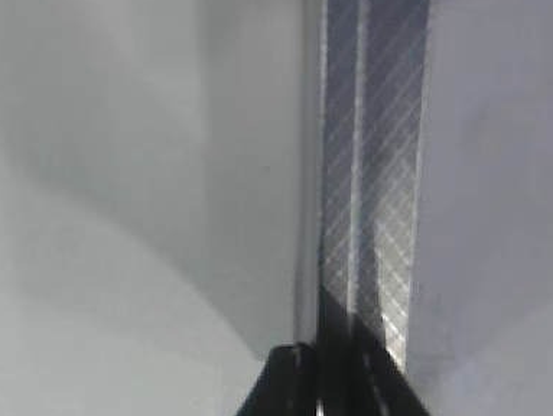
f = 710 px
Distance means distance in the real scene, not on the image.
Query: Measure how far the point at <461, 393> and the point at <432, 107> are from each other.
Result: roughly 5.2cm
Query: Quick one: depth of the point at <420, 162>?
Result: roughly 10.5cm
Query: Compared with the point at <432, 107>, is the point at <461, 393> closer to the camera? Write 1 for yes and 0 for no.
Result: 0
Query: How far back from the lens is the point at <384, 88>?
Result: roughly 10.1cm
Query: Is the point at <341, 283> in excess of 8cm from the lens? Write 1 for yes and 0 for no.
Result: 1
